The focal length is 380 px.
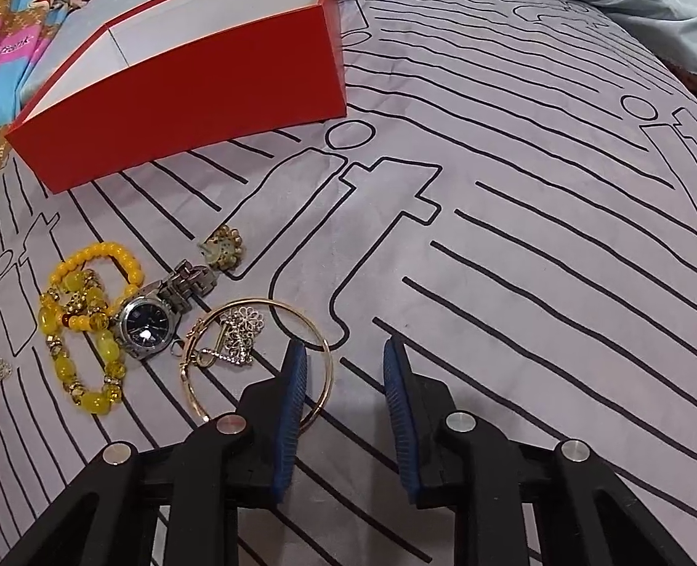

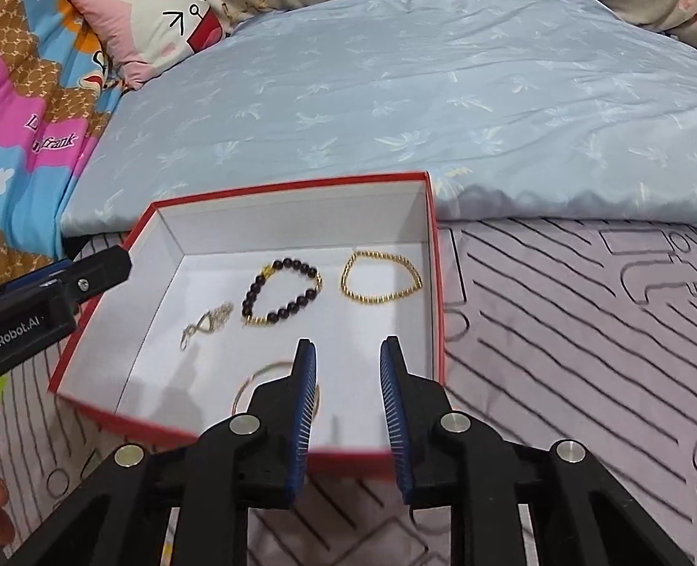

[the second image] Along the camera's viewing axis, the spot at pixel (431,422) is 83 mm out.
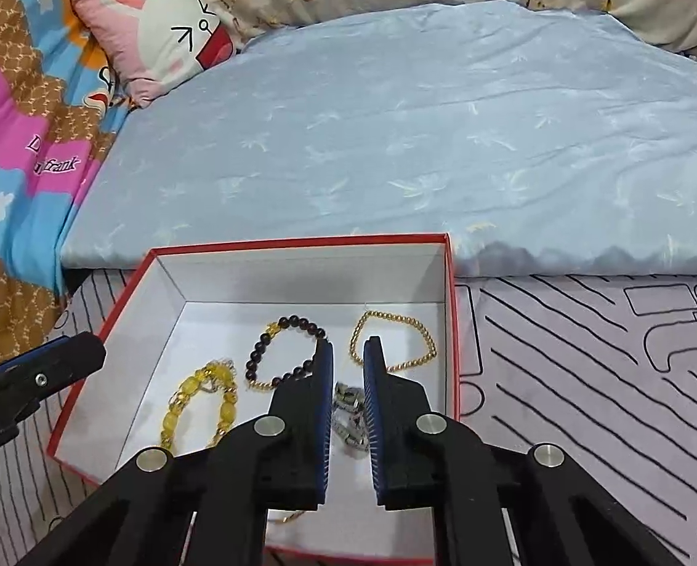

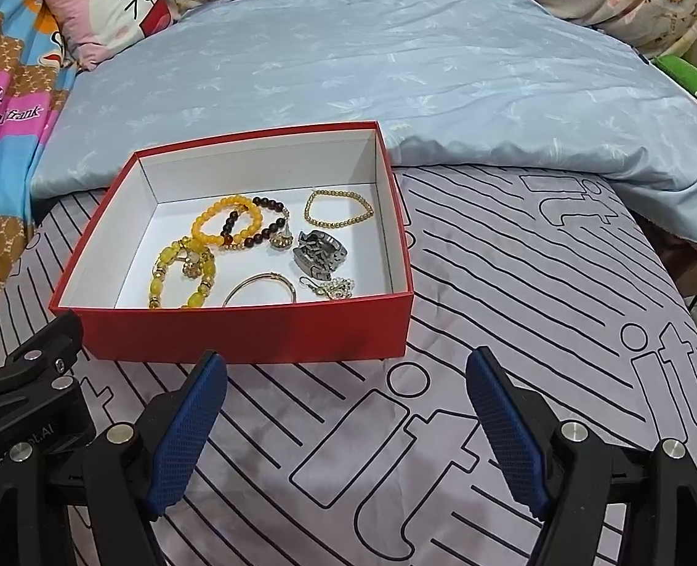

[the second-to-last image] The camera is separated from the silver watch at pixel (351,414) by 222 mm.
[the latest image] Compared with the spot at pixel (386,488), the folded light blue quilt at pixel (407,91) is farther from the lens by 212 mm.
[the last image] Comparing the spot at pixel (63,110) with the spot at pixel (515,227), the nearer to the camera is the spot at pixel (515,227).
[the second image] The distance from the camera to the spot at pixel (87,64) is 561 mm.
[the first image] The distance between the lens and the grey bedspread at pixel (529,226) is 141 mm.
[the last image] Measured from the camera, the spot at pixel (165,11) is 764 mm away.
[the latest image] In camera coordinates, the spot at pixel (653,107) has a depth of 439 mm.
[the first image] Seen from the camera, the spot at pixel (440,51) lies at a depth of 211 mm.
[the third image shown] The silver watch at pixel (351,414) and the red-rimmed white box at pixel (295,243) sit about 117 mm from each other.
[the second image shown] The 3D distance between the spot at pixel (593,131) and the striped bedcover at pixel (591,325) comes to 221 mm.
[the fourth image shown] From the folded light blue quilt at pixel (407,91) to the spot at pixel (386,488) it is 399 mm.
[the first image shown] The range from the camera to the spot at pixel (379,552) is 98 mm.
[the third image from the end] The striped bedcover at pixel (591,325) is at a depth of 217 mm.
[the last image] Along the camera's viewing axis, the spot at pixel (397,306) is 193 mm out.
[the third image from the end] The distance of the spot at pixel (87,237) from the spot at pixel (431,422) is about 475 mm.
